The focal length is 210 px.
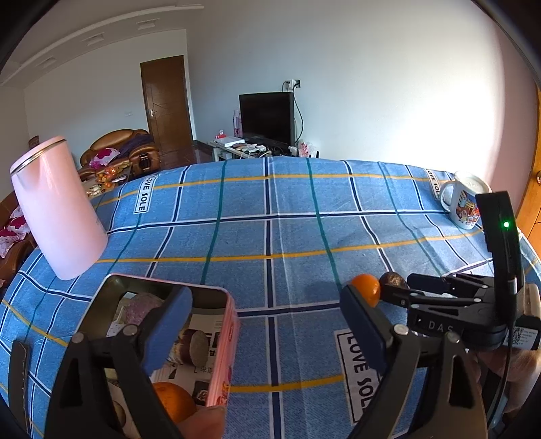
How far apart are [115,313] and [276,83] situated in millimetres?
1973

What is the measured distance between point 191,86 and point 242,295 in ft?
14.418

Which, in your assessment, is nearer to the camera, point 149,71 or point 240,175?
point 240,175

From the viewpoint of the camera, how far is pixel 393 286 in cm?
17.1

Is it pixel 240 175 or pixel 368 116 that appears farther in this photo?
pixel 368 116

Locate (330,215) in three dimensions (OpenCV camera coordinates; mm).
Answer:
(103, -24, 315)

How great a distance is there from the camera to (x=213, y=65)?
224.4 centimetres

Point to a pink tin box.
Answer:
(221, 348)

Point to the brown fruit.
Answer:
(392, 282)

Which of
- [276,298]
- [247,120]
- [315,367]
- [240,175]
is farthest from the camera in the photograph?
[247,120]

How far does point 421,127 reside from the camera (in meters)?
0.789

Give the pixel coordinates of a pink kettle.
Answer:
(57, 209)

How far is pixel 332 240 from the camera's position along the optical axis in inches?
10.85

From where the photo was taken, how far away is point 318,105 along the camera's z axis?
4.258 feet

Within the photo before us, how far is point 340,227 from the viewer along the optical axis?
0.296 metres

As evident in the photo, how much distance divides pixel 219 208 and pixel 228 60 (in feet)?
8.772

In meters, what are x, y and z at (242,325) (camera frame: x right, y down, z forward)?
(-0.021, 0.092, 0.186)

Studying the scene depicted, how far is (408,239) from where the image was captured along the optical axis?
10.41 inches

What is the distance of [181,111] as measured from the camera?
11.421ft

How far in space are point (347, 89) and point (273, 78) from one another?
0.811m
